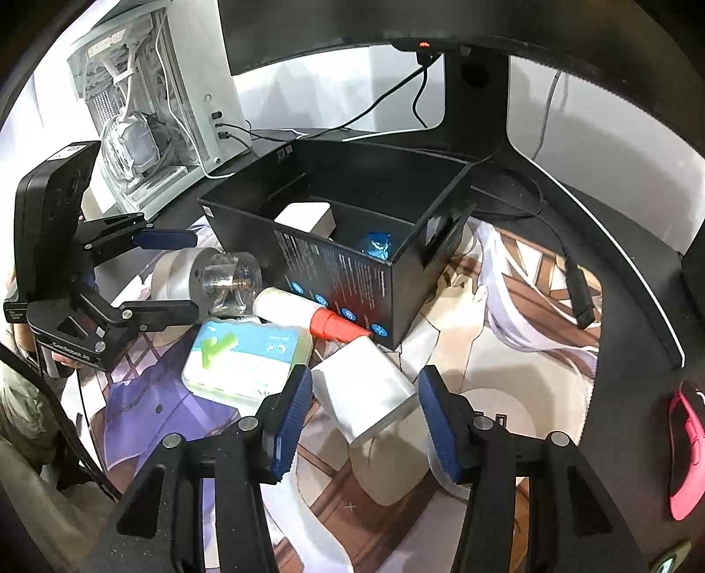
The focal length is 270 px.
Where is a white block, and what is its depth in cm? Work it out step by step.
Location: (358, 386)
Edge pixels: (327, 413), (395, 367)
Size in the image = sqrt((395 - 327)^2 + (413 - 367)^2) = 82 px
Actual size ≈ 3.9 cm
Distance from the camera = focal length * actual size / size in the image = 270 * 3.9 / 82 = 12.8 cm
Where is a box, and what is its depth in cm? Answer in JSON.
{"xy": [410, 195], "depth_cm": 20.8}
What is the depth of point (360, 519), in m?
0.10
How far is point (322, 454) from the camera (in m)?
0.13
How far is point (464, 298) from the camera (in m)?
0.18
